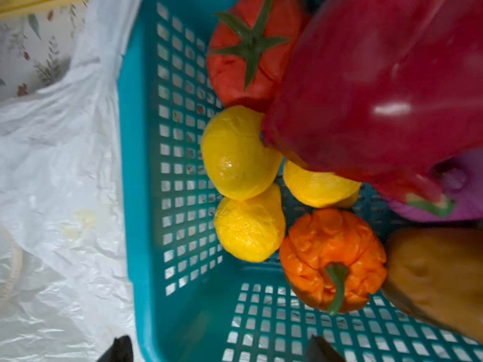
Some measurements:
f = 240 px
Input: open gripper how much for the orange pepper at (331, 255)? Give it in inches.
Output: 2.5 inches, roughly.
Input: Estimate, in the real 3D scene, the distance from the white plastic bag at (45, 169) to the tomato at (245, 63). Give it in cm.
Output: It's about 14.6 centimetres.
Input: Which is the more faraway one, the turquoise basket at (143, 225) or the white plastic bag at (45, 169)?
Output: That would be the white plastic bag.
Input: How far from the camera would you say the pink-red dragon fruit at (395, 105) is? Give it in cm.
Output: About 8.2 centimetres from the camera.
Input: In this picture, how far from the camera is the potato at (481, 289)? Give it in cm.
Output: Estimated at 12.7 centimetres.
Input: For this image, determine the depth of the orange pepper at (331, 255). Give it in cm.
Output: Roughly 15.7 centimetres.
